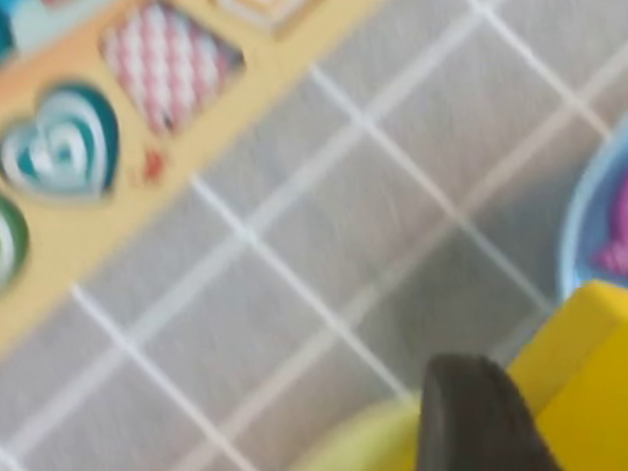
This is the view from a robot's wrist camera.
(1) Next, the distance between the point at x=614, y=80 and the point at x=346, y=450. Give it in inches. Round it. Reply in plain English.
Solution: It comes to 5in.
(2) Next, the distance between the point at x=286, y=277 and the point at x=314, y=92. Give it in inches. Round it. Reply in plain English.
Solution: It comes to 2in.
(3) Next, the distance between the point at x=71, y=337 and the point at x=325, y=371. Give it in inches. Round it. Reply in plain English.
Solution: It comes to 3in.
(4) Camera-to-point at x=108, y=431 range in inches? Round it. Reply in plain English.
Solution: Depth: 13in.
